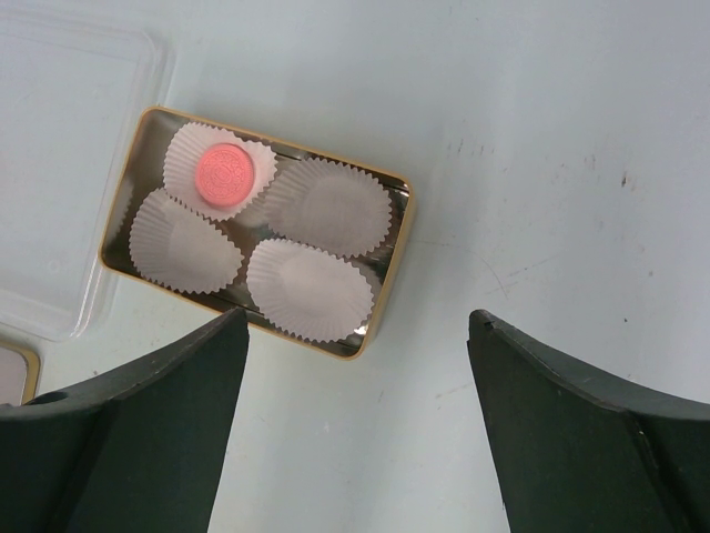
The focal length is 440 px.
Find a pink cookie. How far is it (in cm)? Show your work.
Pixel: (225, 169)
Edges: (224, 143), (224, 207)
Size in the image = 207 - 143 = 64 px
Physical size: about 4.3 cm
Depth = focal length * physical size / size in the image = 440 * 4.3 / 64 = 29.6 cm
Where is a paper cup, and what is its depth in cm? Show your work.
Pixel: (306, 291)
Edges: (290, 334), (323, 253)
Size in the image = sqrt((323 - 290)^2 + (334 - 253)^2) = 87 px
Physical size: about 5.7 cm
Depth = focal length * physical size / size in the image = 440 * 5.7 / 87 = 28.8 cm
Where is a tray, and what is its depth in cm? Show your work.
Pixel: (159, 122)
Edges: (120, 184), (394, 275)
Size in the image = sqrt((394 - 120)^2 + (275 - 184)^2) = 289 px
Physical size: about 19.5 cm
Depth = focal length * physical size / size in the image = 440 * 19.5 / 289 = 29.7 cm
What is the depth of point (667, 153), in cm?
26.9
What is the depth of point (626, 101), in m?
0.275
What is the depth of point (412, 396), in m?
0.296
